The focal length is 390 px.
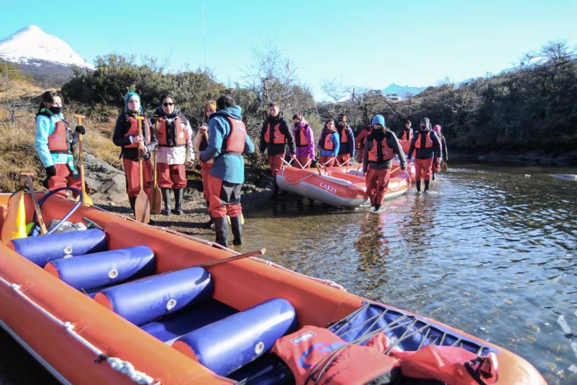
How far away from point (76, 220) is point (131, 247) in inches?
49.7

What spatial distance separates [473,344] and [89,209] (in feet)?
12.5

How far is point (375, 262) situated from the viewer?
4523mm

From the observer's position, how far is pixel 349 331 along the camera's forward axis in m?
2.02

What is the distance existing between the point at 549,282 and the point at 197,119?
8.46 m

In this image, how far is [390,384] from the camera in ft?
5.36

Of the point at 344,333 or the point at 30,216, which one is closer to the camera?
the point at 344,333

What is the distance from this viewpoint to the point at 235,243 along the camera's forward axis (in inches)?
197

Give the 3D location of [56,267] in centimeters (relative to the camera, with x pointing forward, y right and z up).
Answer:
(276, -163, -53)

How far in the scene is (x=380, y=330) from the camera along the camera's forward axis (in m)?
2.00

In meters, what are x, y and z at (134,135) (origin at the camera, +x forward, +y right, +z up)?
(5.43, -2.13, 0.79)

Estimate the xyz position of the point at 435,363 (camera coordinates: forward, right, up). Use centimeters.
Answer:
(159, 59, -69)

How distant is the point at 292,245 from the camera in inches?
203

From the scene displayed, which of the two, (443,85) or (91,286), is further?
(443,85)

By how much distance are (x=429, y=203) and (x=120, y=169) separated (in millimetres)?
6333

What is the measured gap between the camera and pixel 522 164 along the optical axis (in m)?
16.5

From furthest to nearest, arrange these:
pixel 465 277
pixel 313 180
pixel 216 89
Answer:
pixel 216 89 > pixel 313 180 > pixel 465 277

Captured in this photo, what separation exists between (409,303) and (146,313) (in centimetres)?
223

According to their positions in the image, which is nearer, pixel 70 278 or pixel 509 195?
pixel 70 278

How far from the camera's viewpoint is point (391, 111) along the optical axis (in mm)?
29766

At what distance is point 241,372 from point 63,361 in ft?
3.09

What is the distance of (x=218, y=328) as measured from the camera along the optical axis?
78.6 inches

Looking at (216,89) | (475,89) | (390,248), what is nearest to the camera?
(390,248)
